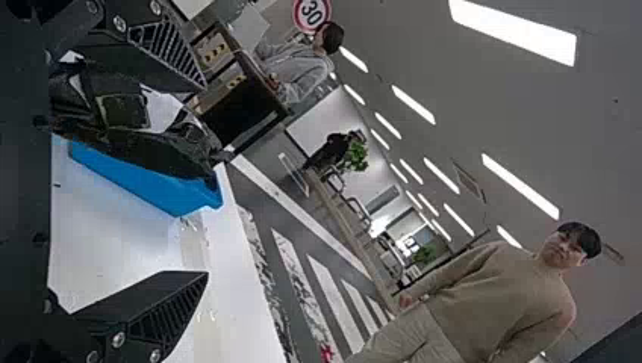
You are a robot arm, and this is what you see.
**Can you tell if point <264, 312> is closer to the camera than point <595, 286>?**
yes

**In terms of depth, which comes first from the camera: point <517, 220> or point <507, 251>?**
point <507, 251>

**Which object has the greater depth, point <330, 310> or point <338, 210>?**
point <338, 210>

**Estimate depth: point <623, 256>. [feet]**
10.9

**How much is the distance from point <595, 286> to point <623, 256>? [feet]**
4.1

